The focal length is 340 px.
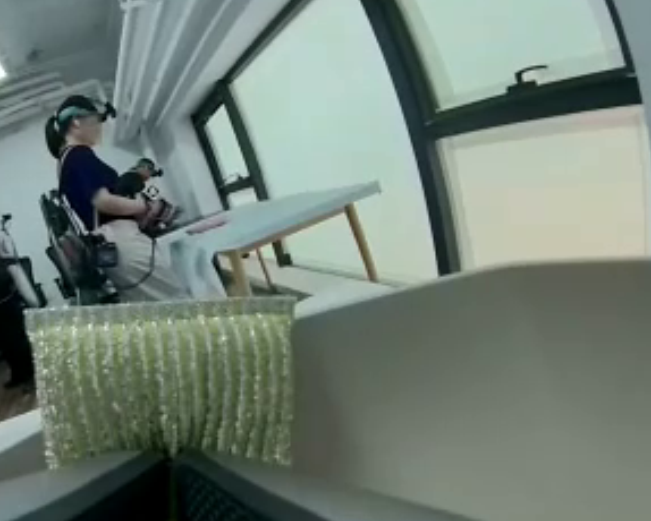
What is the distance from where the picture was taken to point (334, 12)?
5.377 feet

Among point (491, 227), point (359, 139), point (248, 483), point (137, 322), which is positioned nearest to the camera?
point (248, 483)

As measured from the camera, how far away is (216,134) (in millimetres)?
3242

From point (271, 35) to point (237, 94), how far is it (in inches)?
31.26

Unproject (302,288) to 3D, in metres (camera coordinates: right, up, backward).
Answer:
(-0.151, -0.195, -2.427)

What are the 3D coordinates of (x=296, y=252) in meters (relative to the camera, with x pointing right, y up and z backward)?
(-0.245, 0.070, -2.994)

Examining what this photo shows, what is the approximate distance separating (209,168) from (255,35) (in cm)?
181.4

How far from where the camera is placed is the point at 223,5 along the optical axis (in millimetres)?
1769

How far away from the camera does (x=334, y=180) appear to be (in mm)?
2249

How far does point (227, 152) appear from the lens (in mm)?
3219

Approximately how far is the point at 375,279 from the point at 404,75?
910mm

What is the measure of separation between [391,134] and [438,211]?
445 millimetres

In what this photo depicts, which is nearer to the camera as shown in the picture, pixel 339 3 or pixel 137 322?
pixel 137 322

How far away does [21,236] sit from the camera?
9.841ft

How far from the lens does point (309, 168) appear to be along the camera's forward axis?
2400 mm

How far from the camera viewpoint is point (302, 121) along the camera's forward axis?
224.6 cm

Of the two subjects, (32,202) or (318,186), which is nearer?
(318,186)
